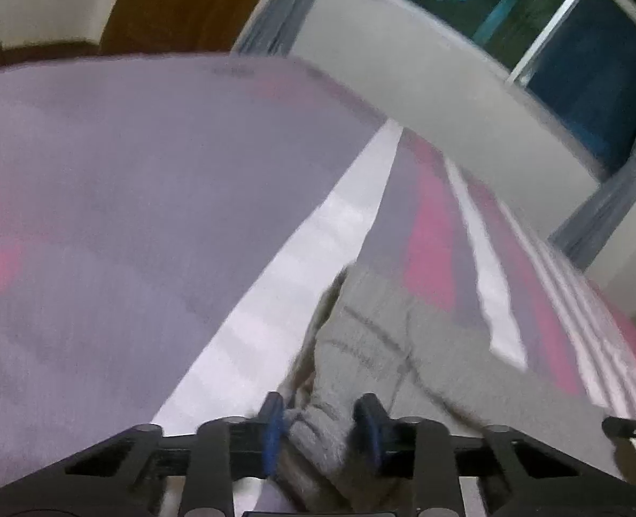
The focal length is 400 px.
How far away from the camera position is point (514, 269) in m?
0.617

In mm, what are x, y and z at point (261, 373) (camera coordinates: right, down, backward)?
(-27, 54, -184)

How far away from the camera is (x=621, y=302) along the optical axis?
1.839 metres

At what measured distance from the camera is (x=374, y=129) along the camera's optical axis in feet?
2.776

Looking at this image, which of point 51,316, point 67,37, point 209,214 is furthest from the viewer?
point 67,37

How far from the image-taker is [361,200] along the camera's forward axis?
441mm

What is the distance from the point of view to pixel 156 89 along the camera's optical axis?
0.388 metres

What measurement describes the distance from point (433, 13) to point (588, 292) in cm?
151.1

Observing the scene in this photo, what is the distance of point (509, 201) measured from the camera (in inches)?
77.25

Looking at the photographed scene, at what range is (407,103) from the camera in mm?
1861

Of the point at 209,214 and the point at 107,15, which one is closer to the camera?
the point at 209,214

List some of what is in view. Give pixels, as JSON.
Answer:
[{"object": "window", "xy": [563, 23]}]

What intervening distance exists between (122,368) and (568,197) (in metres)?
2.295

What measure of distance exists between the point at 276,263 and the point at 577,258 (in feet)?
7.112

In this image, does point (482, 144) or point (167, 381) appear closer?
point (167, 381)

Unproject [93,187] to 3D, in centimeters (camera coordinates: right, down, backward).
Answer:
(-13.7, -4.7, -21.8)

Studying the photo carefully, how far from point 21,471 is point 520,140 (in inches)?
86.12

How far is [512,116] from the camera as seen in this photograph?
1.792m
